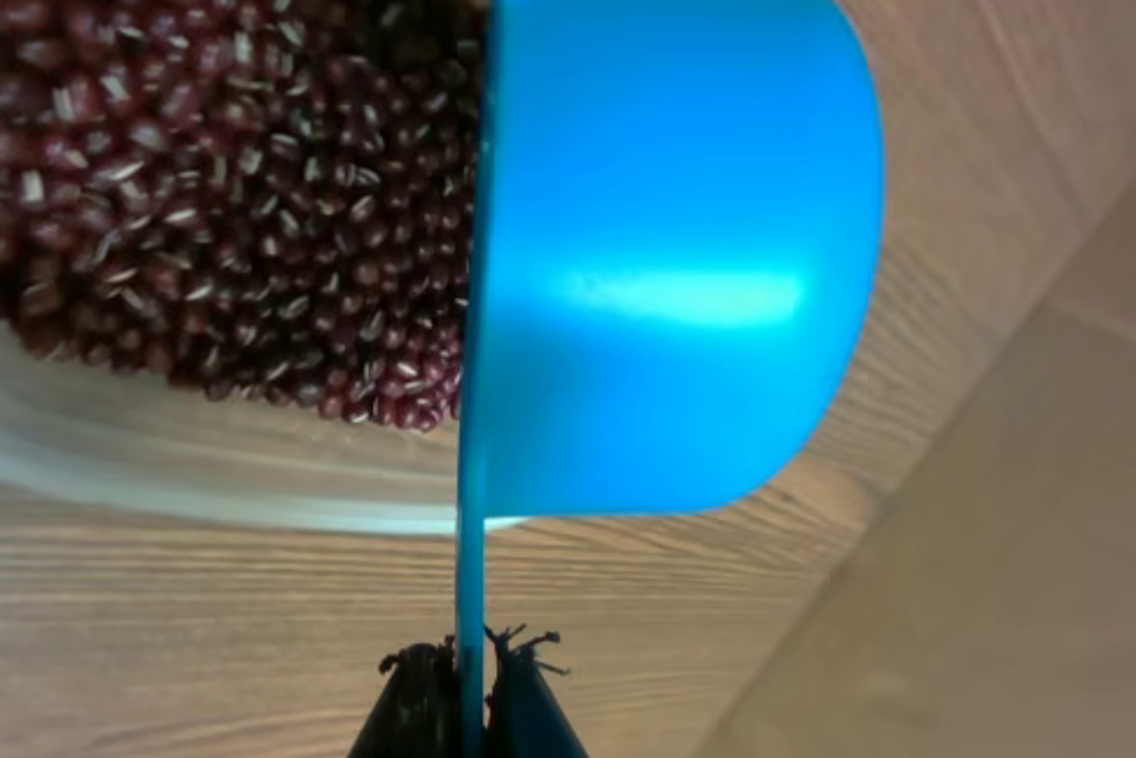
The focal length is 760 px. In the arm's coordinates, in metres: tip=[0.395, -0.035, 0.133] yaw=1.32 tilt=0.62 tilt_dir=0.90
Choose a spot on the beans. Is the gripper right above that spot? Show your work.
Beans: at (215, 183)
Going straight down, the gripper lands at: (252, 355)
Gap right in the image ≈ 0.001 m
Gap up in the image ≈ 0.034 m
Image right, in the arm's axes = (cos(yaw), sin(yaw)) = (cos(1.32), sin(1.32)) = (0.248, 0.969)
Image up, in the arm's axes = (-sin(yaw), cos(yaw)) = (-0.969, 0.248)
Move = gap right · image right + gap up · image up = 0.001 · (0.248, 0.969) + 0.034 · (-0.969, 0.248) = (-0.033, 0.009) m
New position = tip + move = (0.395, -0.035) + (-0.033, 0.009) = (0.362, -0.026) m
Distance to move = √((-0.033)² + 0.009²) = 0.034 m
Lined up (within 0.02 m)? 0.034 ≥ 0.02, so no
